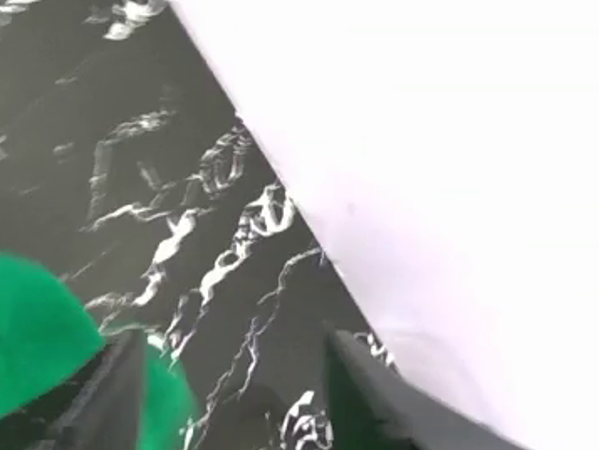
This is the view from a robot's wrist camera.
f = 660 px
(1) The spot at pixel (544, 2) — depth?
Solution: about 25.4 cm
(2) Figure out whether the spot at pixel (591, 432) or the spot at pixel (14, 299) is nearer the camera.
Solution: the spot at pixel (14, 299)
(3) So how far away from us is the spot at pixel (578, 54) in this picture?
Solution: about 26.1 cm
(4) hey which is further back, the spot at pixel (517, 163) or the spot at pixel (462, 318)
Solution: the spot at pixel (462, 318)
(5) What's the range from the camera to the spot at pixel (242, 12)?
Solution: about 32.7 cm
(6) How much is the distance from the spot at pixel (14, 299) to the spot at pixel (544, 2)?
Solution: about 22.8 cm
